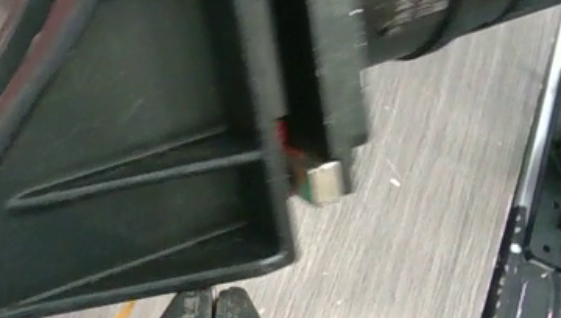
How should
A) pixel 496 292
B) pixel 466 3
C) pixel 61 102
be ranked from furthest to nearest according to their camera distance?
pixel 496 292 → pixel 466 3 → pixel 61 102

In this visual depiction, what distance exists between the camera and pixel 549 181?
0.57 m

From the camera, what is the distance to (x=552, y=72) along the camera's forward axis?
63.6cm

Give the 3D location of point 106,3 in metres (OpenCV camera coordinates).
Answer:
(-0.031, -0.027, 0.119)

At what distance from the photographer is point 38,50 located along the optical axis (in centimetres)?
11.6

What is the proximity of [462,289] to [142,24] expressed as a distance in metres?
0.46

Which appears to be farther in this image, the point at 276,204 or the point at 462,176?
the point at 462,176

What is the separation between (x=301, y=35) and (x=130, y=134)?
0.04 metres

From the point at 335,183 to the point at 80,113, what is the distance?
5.3 centimetres

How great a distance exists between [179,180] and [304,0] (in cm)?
4.2

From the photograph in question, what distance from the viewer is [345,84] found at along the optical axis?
0.443 feet

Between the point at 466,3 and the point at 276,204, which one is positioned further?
the point at 466,3

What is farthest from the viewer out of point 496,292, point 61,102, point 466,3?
point 496,292

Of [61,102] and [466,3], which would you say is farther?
[466,3]

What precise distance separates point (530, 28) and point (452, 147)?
6.15 inches

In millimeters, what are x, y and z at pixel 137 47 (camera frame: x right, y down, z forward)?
(-26, -20, 124)

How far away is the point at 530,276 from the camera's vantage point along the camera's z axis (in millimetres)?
546

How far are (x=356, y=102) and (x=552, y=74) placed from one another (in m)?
0.55

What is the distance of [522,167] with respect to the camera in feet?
1.93

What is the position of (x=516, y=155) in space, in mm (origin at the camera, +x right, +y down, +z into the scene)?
(198, -2, 591)

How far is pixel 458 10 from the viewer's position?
6.33 inches

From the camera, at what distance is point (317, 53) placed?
0.13 m

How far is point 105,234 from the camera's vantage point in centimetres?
13.1
